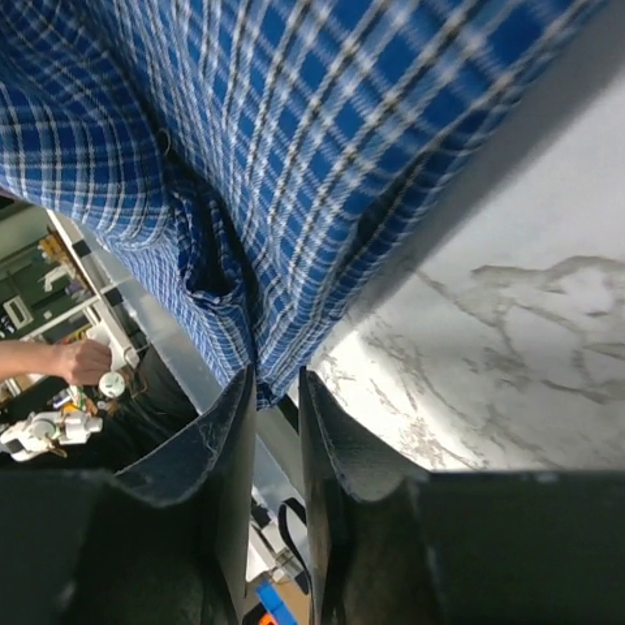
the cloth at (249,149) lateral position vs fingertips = Left 0.4 cm.
